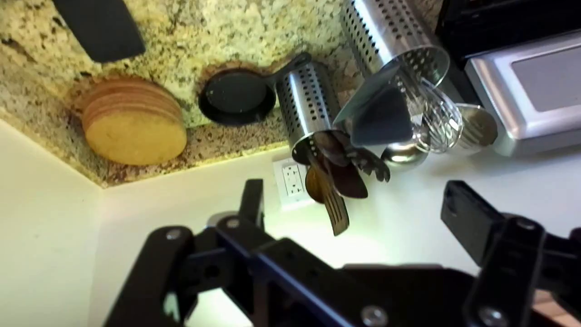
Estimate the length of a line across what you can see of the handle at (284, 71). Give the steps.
Physical size ≈ 10.1 cm
Edges: (267, 83), (310, 54)
Size in the image = √((310 - 267)² + (83 - 54)²) = 52 px
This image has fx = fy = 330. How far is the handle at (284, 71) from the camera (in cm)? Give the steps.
Distance from the camera = focal length × physical size / size in the image = 330 × 10.1 / 52 = 64.1 cm
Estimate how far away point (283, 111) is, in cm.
65.2
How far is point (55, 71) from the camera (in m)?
0.582
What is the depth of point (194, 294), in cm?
11.3
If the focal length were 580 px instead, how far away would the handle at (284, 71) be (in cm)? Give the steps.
Distance from the camera = focal length × physical size / size in the image = 580 × 10.1 / 52 = 112.7 cm
